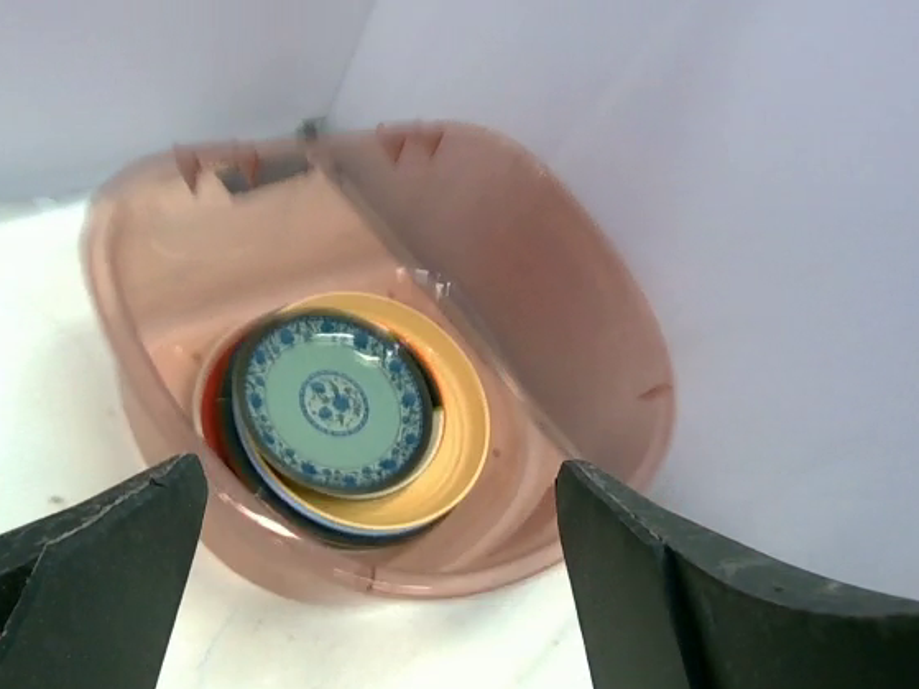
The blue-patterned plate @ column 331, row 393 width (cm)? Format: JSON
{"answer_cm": 15.4}
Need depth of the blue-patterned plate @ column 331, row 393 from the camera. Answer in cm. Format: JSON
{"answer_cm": 50.4}
